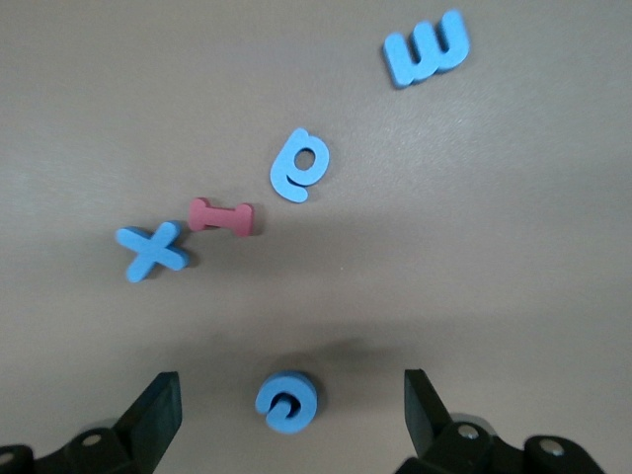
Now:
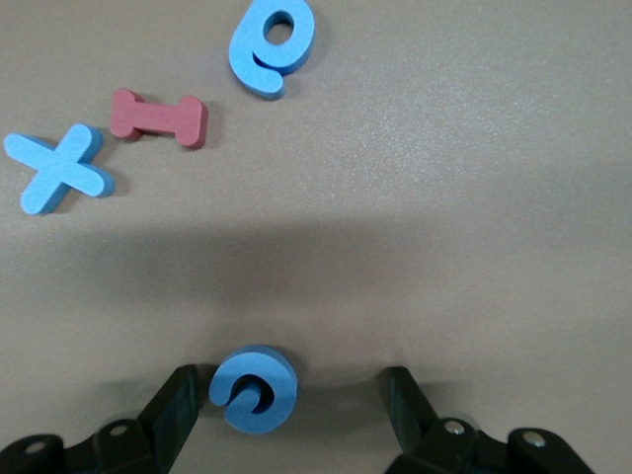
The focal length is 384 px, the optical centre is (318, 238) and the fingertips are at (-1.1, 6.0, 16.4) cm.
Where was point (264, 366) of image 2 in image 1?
[294, 386]
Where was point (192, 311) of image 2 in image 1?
[241, 347]
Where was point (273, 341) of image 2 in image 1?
[300, 367]
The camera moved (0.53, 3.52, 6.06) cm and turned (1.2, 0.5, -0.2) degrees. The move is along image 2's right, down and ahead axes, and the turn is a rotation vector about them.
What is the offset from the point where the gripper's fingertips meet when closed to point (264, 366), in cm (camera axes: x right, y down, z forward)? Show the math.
In image 1: (294, 386)
Lens distortion: small
Corrected for the turn = (294, 386) rotated by (-1.2, -0.5, 0.2) degrees = (290, 395)
Shift in y = 395 - 366 = 29 px
Pixels from centre = 395 - 238 = 157 px
Depth = (focal length · move down - pixels from centre · move ahead) / shift = (384 · 3.52 - 157 · 6.06) / 29 = (1351.68 - 951.42) / 29 = 400.26 / 29 = 13.8 cm
Right of the camera = (x - centre x) · depth / focal length = (264 - 318) · 13.8 / 384 = -1.9 cm
Down from the camera = (y - centre y) · depth / focal length = (366 - 238) · 13.8 / 384 = 4.6 cm
From the fingertips = (right, down, depth) - fingertips = (-1.9, 4.6, 13.8) - (-1.1, 6.0, 16.4) = (-0.8, -1.4, -2.6) cm
Between the fingers? maybe
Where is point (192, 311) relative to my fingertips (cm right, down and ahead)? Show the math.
In image 1: (241, 347)
Lens distortion: small
Corrected for the turn = (241, 347) rotated by (-1.2, -0.5, 0.2) degrees = (237, 356)
Shift in x = 237 - 192 = 45 px
Pixels from centre = 237 - 318 = -81 px
Depth = (focal length · move right - pixels from centre · move ahead) / shift = (384 · 0.53 - (-81) · 6.06) / 45 = (203.52 - (-490.86)) / 45 = 694.38 / 45 = 15.4 cm
Right of the camera = (x - centre x) · depth / focal length = (192 - 318) · 15.4 / 384 = -5.1 cm
Down from the camera = (y - centre y) · depth / focal length = (311 - 238) · 15.4 / 384 = 2.9 cm
From the fingertips = (right, down, depth) - fingertips = (-5.1, 2.9, 15.4) - (-1.1, 6.0, 16.4) = (-4.0, -3.1, -1.0) cm
Between the fingers? no
